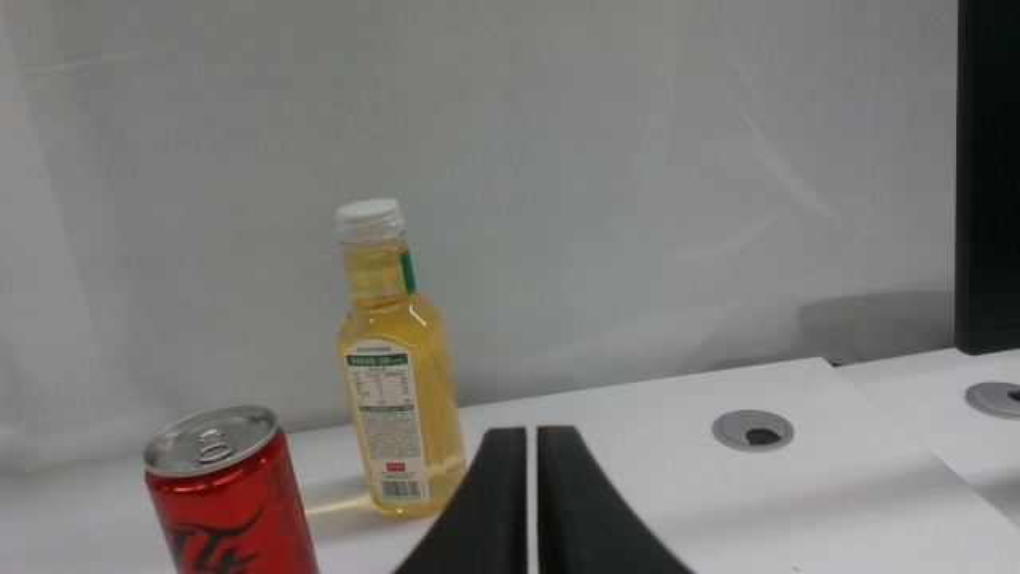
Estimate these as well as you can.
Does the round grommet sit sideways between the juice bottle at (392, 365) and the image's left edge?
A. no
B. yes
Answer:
A.
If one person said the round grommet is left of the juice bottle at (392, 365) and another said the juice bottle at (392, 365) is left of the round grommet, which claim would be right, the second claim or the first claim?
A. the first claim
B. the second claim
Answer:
B.
